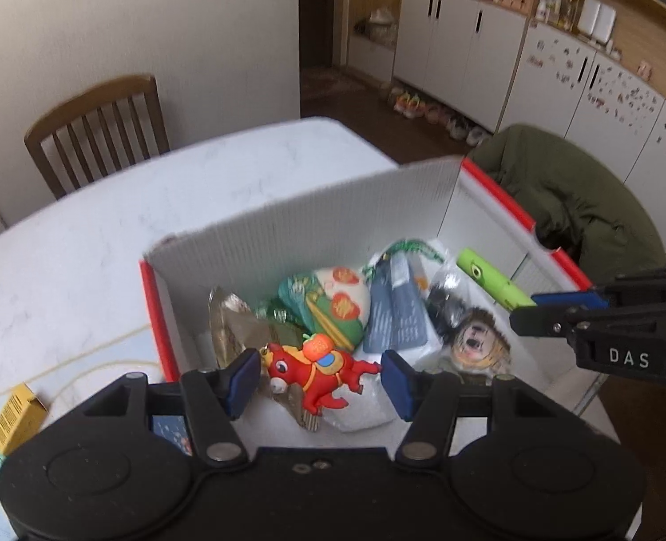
Prompt: What is the depth value of the spot at pixel (262, 77)?
(A) 106.5 centimeters (B) 268.3 centimeters (C) 169.0 centimeters (D) 67.1 centimeters
Response: (A) 106.5 centimeters

Prompt: The spot at pixel (438, 266) and the spot at pixel (291, 154): how much farther off is the second one?
(A) 32.7 centimeters (B) 19.1 centimeters (C) 11.2 centimeters
Response: (B) 19.1 centimeters

Prompt: Report the depth value at the spot at pixel (287, 383).
(A) 31.4 centimeters (B) 7.2 centimeters (C) 3.4 centimeters (D) 15.0 centimeters
Response: (D) 15.0 centimeters

Prompt: Find the real distance, not the image one, between the spot at pixel (291, 154) and the spot at pixel (438, 266).
(A) 50.9 centimeters (B) 28.9 centimeters
Response: (B) 28.9 centimeters

Prompt: Is the spot at pixel (342, 405) set back farther from the camera than the spot at pixel (288, 82)?
(A) Yes (B) No
Response: (B) No

Prompt: Along the viewing direction, how far away is the spot at pixel (200, 103)?
(A) 144.7 centimeters (B) 101.0 centimeters (C) 70.4 centimeters
Response: (B) 101.0 centimeters

Prompt: I want to know how far the spot at pixel (200, 103) is from the spot at pixel (287, 383).
(A) 215.1 centimeters (B) 116.9 centimeters
Response: (B) 116.9 centimeters

